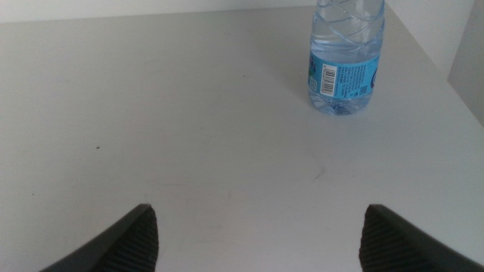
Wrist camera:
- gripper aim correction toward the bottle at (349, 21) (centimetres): right 8.5, then up 6.4
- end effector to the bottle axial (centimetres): 21.2
